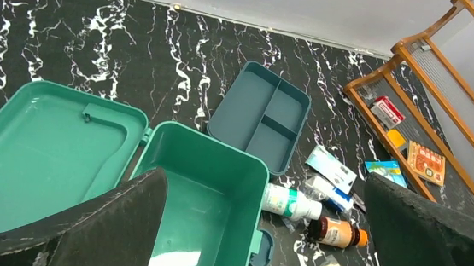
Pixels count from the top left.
how far ahead along the gripper direction is the white bottle located at column 291, row 204
(in centimeters)
=> 17.2
Lateral offset, tool tip to the white bottle located at column 291, row 204, in centimeters? Positive means right.
=> +3.9
